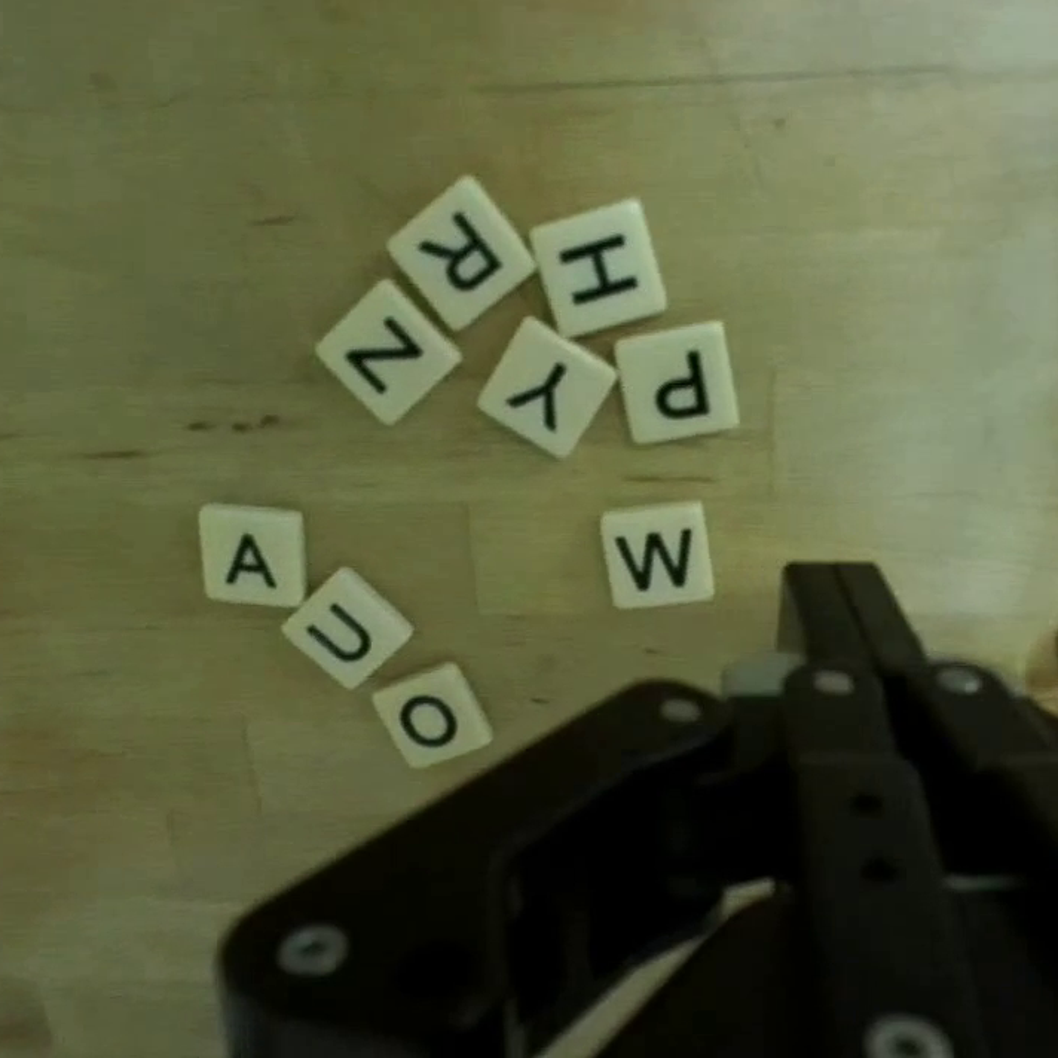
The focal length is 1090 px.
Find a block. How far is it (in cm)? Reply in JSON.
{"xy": [459, 253], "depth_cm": 18.0}
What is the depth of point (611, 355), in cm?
18.8
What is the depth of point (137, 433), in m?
0.20
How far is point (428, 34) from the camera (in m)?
0.17
